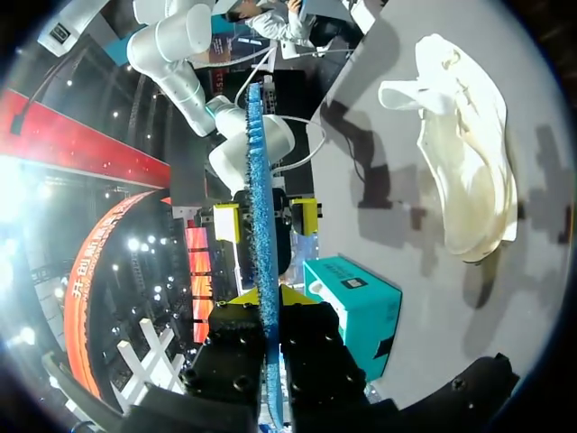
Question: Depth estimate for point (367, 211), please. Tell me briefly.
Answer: The camera's distance to point (367, 211) comes out to 0.469 m.

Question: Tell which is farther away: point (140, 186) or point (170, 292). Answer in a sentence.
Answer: When point (140, 186) and point (170, 292) are compared by camera distance, the farther is point (170, 292).

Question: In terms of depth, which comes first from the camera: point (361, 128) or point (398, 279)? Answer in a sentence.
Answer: Checking point (361, 128) against point (398, 279), the one with less depth is point (398, 279).

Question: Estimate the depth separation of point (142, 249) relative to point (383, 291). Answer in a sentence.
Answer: Relative to the camera, point (142, 249) is deeper than point (383, 291) by 4.030 m.

